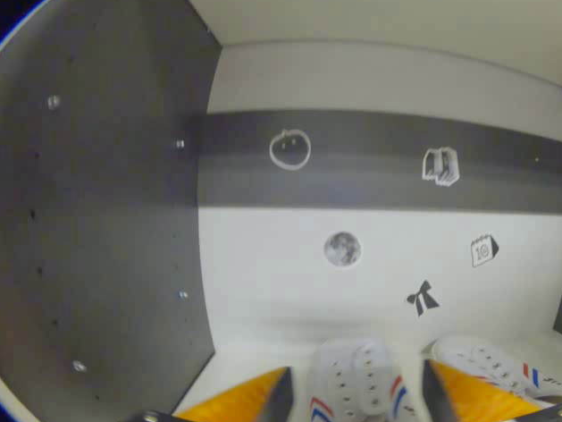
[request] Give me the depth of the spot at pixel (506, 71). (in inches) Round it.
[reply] 10 in or so.
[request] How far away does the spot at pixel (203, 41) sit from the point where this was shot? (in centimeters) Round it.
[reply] 27 cm from the camera.
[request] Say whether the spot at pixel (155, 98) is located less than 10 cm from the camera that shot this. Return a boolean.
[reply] false
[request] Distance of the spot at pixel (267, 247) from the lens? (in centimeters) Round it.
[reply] It's 32 cm away.
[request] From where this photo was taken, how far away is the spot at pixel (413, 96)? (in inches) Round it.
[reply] Around 11 in.
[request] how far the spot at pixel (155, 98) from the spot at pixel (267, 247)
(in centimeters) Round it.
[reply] Just about 21 cm.
